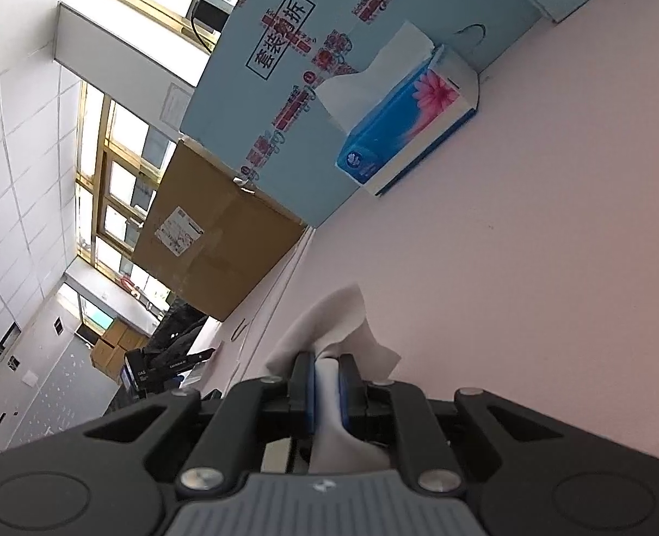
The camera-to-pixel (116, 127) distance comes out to 3.35 meters.
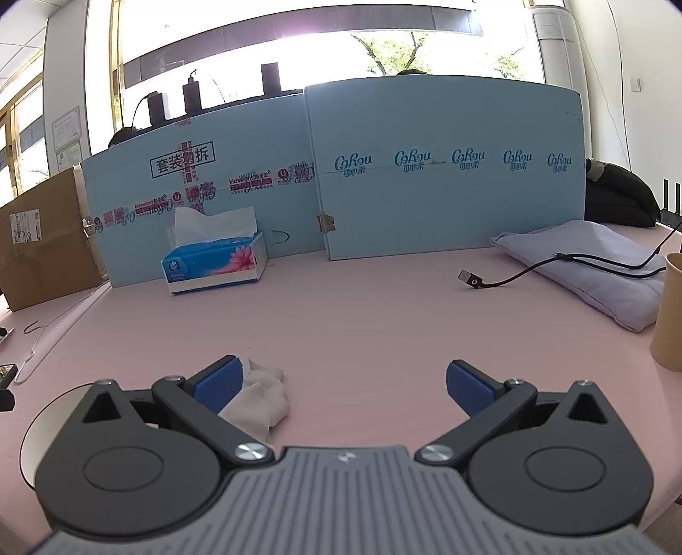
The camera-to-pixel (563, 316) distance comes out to 0.29 meters.
